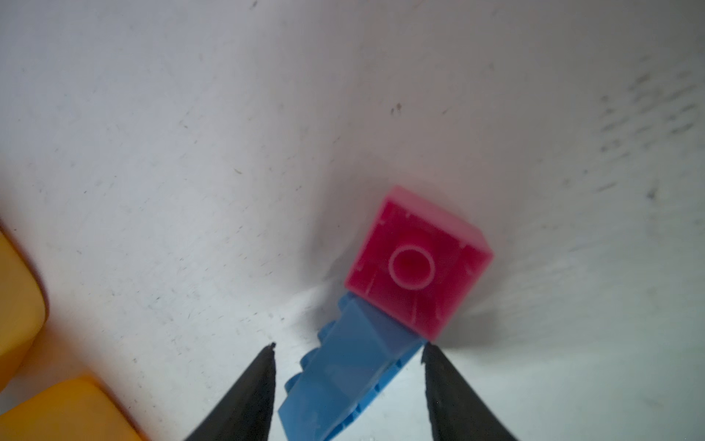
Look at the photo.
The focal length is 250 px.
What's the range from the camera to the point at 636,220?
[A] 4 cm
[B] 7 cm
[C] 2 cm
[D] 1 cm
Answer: B
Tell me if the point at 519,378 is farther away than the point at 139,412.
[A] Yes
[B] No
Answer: B
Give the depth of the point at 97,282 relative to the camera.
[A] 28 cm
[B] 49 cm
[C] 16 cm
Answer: C
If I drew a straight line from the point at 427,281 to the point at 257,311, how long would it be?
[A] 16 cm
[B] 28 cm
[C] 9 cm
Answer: C
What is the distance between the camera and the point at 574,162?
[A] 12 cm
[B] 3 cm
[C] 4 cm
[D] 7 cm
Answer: D
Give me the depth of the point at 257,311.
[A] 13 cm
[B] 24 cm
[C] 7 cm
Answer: A
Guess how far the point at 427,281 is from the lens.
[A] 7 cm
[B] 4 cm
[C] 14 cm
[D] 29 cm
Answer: A
